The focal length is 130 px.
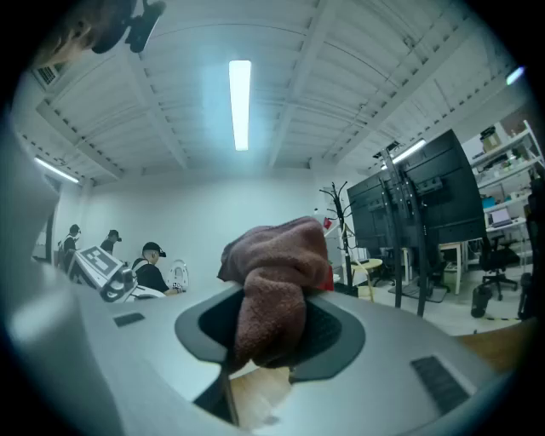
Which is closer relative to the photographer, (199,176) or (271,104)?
(271,104)

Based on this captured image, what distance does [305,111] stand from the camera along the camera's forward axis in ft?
5.03

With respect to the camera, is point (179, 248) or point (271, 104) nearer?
point (271, 104)

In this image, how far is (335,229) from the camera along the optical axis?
124.7cm

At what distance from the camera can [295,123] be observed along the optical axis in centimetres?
175.3

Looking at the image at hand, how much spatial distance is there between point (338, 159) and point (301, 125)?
1.29 meters

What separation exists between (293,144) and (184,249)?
8.963 feet

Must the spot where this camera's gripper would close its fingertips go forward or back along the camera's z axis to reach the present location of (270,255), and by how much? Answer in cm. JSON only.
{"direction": "back", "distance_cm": 2.1}

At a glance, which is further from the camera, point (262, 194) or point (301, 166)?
point (301, 166)

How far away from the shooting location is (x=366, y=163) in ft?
9.48

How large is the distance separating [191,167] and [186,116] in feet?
3.68

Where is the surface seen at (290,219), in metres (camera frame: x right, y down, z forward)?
(0.351, 0.068, 2.359)

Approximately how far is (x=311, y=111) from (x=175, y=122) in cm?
199.7

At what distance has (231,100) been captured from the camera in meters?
0.98

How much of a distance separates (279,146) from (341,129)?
1.16m

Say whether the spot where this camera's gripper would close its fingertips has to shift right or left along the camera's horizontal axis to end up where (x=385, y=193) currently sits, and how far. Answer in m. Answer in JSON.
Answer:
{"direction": "right", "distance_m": 0.907}

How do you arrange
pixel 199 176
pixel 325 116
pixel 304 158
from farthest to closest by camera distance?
pixel 304 158 > pixel 199 176 > pixel 325 116

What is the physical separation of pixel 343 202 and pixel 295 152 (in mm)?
1419

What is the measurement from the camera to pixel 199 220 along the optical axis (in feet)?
6.84

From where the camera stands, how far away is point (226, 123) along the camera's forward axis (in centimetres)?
162.4

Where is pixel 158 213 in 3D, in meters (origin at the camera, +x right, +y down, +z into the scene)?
(-2.122, -0.043, 1.961)

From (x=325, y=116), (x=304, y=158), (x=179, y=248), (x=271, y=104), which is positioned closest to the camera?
(x=271, y=104)

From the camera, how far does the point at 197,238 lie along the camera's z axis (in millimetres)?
2010

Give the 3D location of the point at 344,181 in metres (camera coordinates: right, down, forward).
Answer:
(1.634, -0.762, 2.625)

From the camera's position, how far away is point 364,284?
2.02 metres

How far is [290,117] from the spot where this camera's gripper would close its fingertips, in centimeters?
196.4

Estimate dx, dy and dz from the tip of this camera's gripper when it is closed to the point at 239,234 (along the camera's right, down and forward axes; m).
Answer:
(-0.543, 0.273, 2.048)
